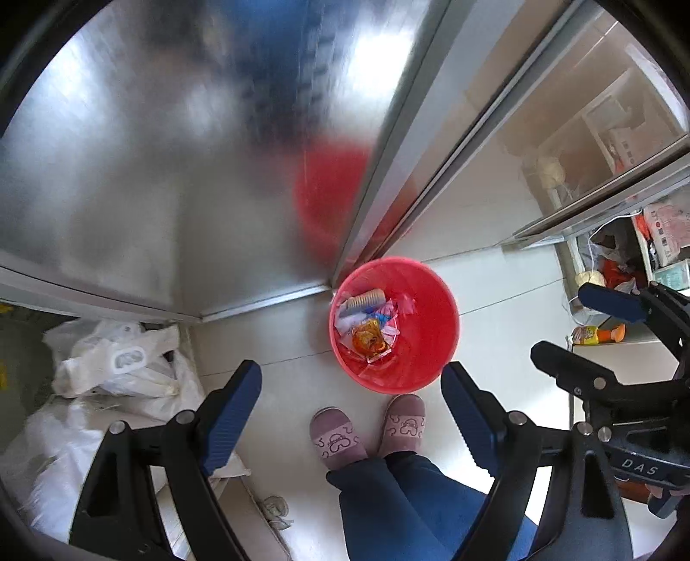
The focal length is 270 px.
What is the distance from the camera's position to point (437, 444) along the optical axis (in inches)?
22.06

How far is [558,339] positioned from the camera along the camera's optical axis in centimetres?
69.4

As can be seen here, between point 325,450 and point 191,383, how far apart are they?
318 mm

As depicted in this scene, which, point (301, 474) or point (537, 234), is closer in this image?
point (301, 474)

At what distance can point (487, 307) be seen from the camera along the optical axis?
66.6 cm

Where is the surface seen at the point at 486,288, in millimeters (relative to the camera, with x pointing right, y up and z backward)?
(394, 7, -677)

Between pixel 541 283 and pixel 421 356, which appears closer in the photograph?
pixel 421 356

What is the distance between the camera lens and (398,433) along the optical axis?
1.721 feet

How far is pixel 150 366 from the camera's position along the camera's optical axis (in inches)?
13.96

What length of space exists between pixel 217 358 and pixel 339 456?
34.4cm

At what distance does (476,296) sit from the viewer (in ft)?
2.190

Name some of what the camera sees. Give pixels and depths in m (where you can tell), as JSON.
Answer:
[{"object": "red bucket", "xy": [431, 297], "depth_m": 0.443}, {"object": "metal door", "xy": [172, 173]}]

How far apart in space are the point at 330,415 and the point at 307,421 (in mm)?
54

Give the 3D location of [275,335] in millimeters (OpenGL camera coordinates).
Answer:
(-155, -97, -545)

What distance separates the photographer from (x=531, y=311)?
689 millimetres

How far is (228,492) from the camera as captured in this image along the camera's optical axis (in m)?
0.387

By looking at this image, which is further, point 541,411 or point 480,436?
point 541,411

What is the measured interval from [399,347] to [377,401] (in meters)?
0.137
